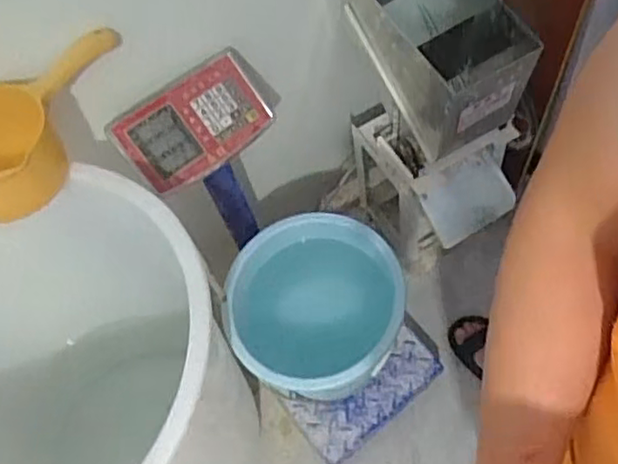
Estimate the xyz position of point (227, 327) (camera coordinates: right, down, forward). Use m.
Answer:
(-0.125, 0.148, 1.077)

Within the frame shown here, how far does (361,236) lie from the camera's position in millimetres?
1297

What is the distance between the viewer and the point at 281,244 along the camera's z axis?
128.1 centimetres

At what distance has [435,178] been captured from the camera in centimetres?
129.7

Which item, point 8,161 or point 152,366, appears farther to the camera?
point 152,366

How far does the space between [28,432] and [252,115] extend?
754 millimetres

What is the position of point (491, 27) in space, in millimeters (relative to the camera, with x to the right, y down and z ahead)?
(319, -358, 1092)

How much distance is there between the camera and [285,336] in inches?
52.06

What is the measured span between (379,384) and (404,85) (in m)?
0.635

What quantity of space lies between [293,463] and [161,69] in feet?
2.861

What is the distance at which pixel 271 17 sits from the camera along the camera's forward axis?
1.324 meters

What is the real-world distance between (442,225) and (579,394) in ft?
3.226

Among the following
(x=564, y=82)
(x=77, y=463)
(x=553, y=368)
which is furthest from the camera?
(x=77, y=463)

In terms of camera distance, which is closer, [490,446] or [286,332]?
[490,446]

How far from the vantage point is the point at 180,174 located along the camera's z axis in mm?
1105

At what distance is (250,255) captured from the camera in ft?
4.180

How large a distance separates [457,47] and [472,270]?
0.639m

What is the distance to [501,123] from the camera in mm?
1235

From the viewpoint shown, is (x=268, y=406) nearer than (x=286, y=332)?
No

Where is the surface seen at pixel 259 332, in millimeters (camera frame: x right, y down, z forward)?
(-92, 192, 1321)

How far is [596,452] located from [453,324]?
1.117 meters

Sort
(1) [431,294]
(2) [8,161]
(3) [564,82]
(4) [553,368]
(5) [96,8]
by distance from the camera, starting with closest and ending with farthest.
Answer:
1. (4) [553,368]
2. (2) [8,161]
3. (5) [96,8]
4. (3) [564,82]
5. (1) [431,294]

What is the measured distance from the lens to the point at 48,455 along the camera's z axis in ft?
4.536
